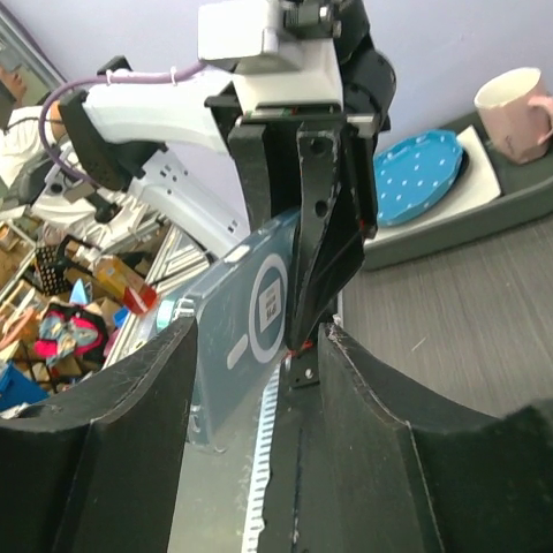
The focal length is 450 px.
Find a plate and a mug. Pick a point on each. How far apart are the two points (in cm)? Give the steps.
Plate: at (417, 172), depth ~ 69.7 cm
Mug: at (520, 115), depth ~ 58.8 cm
Offset across the image ~ 11.1 cm
Depth offset = 69.7 - 58.8 = 10.9 cm
Distance = sqrt(offset across the image**2 + depth offset**2) = sqrt(11.1**2 + 10.9**2) = 15.6 cm
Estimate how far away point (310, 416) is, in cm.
56.5
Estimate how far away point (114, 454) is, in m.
0.069
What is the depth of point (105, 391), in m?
0.084
